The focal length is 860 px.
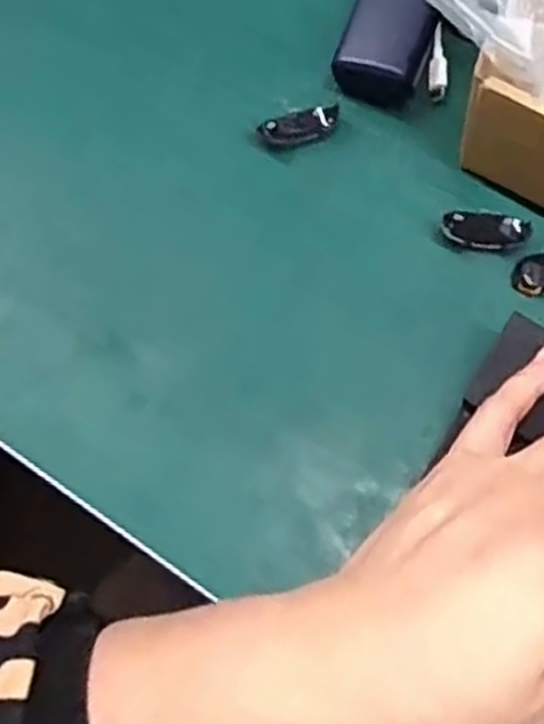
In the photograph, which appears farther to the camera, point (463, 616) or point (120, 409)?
point (120, 409)

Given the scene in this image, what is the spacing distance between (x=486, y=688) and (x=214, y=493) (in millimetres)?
141

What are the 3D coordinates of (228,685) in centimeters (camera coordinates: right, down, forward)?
(-1.1, 9.5, 28.2)

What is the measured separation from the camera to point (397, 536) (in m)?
0.303

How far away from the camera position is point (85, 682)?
0.289 m

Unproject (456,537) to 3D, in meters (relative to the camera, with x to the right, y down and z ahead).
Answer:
(0.062, 0.057, 0.289)

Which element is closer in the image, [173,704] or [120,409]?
[173,704]

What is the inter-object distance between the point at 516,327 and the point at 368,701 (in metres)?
0.156

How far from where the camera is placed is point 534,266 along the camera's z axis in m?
0.388

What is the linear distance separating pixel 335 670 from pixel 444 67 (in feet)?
0.981

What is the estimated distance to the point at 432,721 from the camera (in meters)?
0.271

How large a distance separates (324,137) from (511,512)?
21.9 centimetres

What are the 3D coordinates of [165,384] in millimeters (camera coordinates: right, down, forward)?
(-45, 8, 391)

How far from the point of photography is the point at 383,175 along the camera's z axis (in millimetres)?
412

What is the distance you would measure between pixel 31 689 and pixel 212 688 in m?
0.053

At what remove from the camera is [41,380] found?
0.387 m

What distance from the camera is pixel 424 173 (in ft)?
1.348

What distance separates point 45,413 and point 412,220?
18.3 cm

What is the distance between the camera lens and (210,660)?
288 millimetres

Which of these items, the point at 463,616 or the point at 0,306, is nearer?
the point at 463,616

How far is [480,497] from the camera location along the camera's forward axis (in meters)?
0.294
